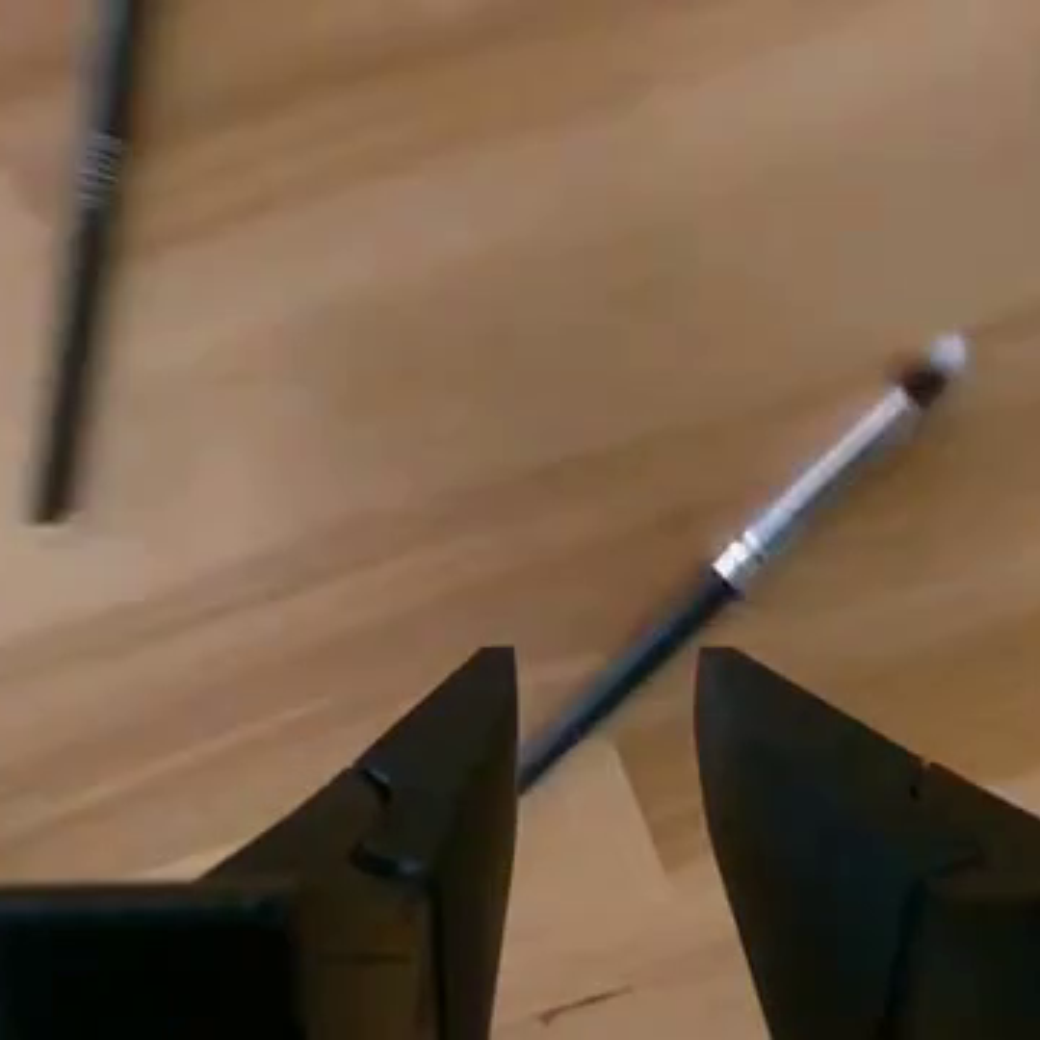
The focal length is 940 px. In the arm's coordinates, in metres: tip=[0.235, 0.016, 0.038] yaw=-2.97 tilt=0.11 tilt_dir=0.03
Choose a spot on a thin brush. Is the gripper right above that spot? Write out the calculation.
Thin brush: at (775, 527)
Where the gripper would land: (633, 532)
Gap right in the image ≈ 0.024 m
Gap up in the image ≈ 0.002 m
Image right, in the arm's axes = (cos(yaw), sin(yaw)) = (cos(-2.97), sin(-2.97)) = (-0.985, -0.171)
Image up, in the arm's axes = (-sin(yaw), cos(yaw)) = (0.171, -0.985)
Move = gap right × image right + gap up × image up = 0.024 × (-0.985, -0.171) + 0.002 × (0.171, -0.985) = (-0.023, -0.006) m
New position = tip + move = (0.235, 0.016) + (-0.023, -0.006) = (0.212, 0.010) m
Length of the move = √((-0.023)² + (-0.006)²) = 0.024 m
Lined up (within 0.02 m)? 0.024 ≥ 0.02, so no
